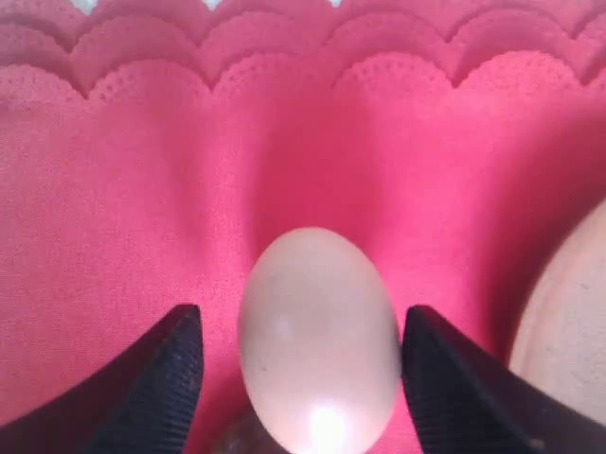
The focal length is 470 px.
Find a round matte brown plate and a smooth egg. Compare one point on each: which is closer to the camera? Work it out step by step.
Round matte brown plate: at (559, 354), depth ≈ 13.4 cm
Smooth egg: at (318, 340), depth ≈ 10.4 cm
Compare the depths: 10.4 < 13.4
Closer to the camera: smooth egg
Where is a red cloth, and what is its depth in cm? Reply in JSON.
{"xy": [385, 123], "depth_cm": 14.2}
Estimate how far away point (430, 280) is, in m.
0.143
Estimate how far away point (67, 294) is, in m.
0.139
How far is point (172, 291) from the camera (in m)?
0.140
